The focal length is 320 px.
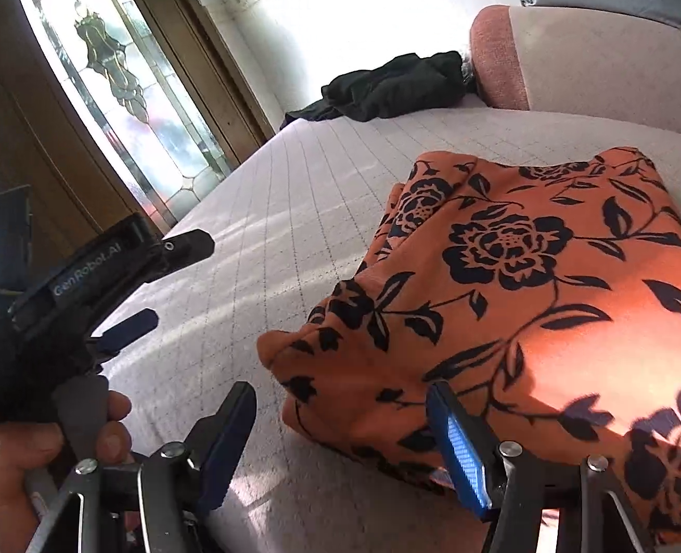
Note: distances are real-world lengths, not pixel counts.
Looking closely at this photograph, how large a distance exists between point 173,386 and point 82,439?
0.545 feet

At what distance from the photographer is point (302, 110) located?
31.42 inches

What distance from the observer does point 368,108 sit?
22.04 inches

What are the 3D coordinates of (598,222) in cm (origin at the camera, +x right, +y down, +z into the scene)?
(15.3, -3.5, 14.3)

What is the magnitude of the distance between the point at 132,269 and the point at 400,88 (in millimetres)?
563

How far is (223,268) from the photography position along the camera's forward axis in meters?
0.367

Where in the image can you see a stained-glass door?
(109,69)

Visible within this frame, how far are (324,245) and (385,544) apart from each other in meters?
0.270

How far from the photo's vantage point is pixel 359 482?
148 millimetres

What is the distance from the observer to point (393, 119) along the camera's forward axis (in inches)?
21.44

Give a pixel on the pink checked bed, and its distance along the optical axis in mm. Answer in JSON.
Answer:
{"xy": [312, 184], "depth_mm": 461}

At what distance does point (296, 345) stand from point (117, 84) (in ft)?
3.531

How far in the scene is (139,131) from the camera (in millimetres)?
793

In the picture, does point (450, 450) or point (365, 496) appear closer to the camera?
point (450, 450)

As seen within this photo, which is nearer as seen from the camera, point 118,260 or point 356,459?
point 118,260

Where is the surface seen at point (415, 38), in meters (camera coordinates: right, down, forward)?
(0.220, -0.706, 0.729)

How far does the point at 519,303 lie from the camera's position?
136 mm

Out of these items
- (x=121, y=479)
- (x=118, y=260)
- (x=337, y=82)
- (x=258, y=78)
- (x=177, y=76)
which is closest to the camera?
(x=121, y=479)

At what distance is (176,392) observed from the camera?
0.246 m
